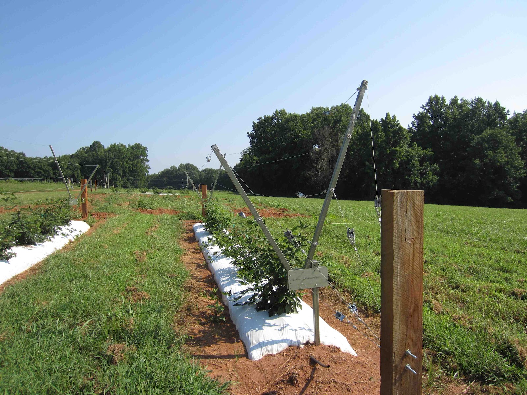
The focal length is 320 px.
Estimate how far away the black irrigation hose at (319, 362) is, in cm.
265.2
